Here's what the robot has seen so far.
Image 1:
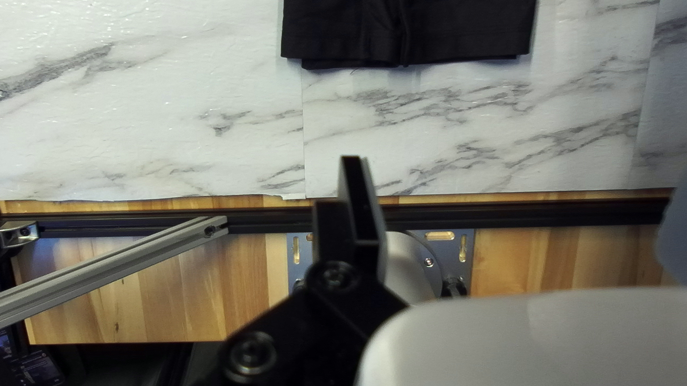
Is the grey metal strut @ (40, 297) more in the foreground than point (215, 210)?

yep

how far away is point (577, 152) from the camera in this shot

0.542 metres

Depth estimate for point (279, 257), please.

0.570 metres

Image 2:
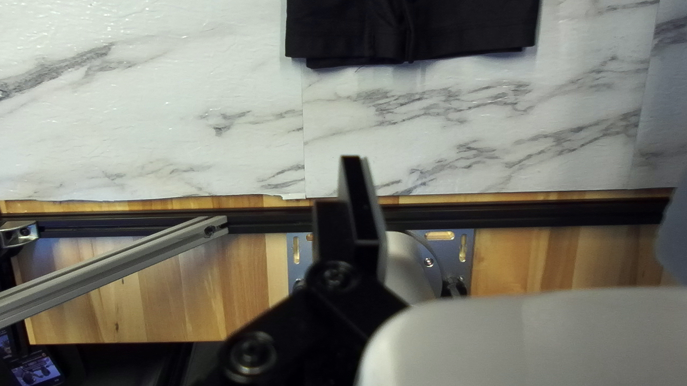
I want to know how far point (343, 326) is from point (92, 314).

0.565 metres

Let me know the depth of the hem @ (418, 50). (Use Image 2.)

0.485 metres

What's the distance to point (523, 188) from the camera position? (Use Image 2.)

0.552 metres

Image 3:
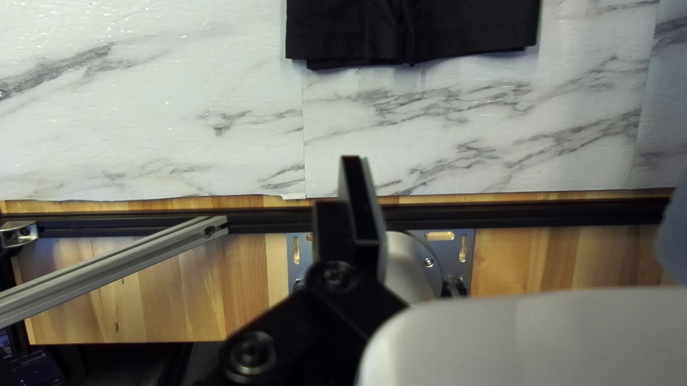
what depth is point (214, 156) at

0.519 metres

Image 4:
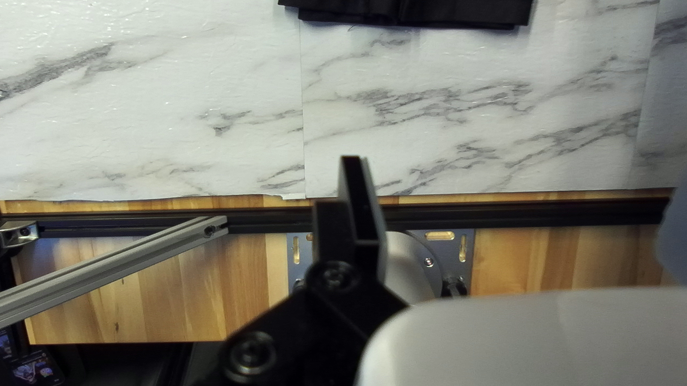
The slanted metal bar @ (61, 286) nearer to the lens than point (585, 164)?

yep

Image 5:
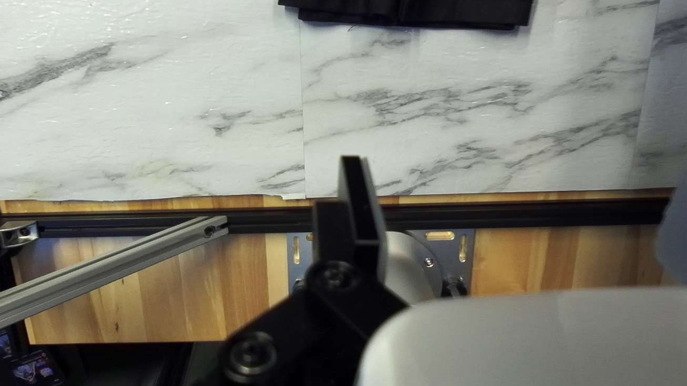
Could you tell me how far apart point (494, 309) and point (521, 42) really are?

0.463 metres

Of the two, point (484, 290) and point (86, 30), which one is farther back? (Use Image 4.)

point (484, 290)

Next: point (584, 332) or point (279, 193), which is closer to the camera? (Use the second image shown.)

point (584, 332)

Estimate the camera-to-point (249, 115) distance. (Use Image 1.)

0.506 metres

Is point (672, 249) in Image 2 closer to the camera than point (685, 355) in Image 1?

nope

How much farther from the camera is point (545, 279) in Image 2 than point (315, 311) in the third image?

0.494 metres

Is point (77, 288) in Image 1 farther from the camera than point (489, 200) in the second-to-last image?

nope

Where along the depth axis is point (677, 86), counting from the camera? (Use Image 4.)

0.523 metres

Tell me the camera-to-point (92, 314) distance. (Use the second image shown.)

0.583 metres

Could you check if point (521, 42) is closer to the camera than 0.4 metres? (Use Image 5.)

nope

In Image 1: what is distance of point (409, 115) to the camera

0.517 metres

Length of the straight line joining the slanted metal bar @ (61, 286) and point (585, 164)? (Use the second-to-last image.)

0.477 metres

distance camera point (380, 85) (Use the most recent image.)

0.503 metres

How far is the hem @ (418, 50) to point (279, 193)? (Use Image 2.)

0.186 metres

